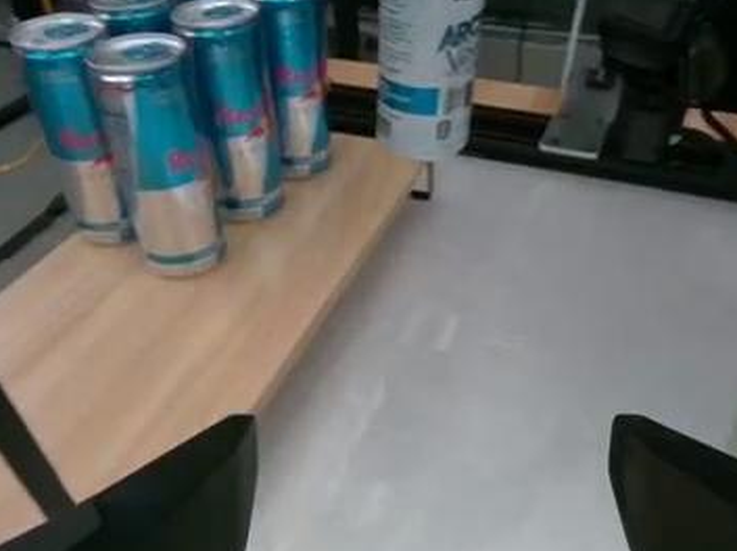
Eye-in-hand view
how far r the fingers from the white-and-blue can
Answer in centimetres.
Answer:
30.6 centimetres
